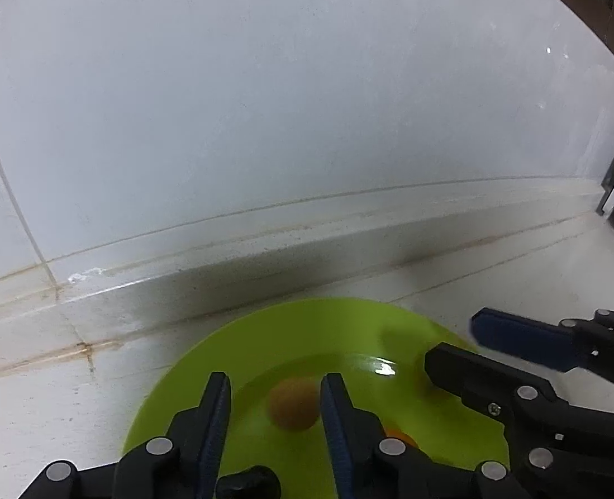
Which of point (401,474) and point (190,5) is at the front, depth-wise?
point (401,474)
Which is further into the scene, the point near (249,495) or the white tiled wall near (224,112)?
the white tiled wall
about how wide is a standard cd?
a standard cd is about 12 cm across.
I'd like the distance from the camera to the brown round fruit near (294,404).
roughly 158 mm
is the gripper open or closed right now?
it's open, with its black fingers spread apart.
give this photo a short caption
robot gripper reaching over a counter
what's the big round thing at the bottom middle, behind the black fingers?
it's a green plate.
I need to know: is the lime-green plate near (224,352) nearer the camera than point (96,166) is? Reply YES or NO.
NO
